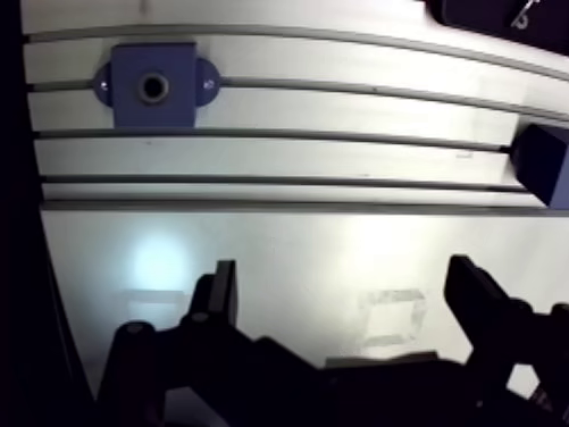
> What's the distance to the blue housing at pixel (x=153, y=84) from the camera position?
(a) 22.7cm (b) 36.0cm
b
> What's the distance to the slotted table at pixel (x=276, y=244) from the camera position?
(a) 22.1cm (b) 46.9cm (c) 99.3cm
b
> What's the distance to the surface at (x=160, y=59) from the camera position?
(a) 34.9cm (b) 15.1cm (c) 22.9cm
a
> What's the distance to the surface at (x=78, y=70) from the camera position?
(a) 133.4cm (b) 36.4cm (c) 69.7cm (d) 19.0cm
b
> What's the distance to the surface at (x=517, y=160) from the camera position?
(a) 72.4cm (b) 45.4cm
b
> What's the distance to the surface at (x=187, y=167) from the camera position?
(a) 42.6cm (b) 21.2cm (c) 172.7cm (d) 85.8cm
a
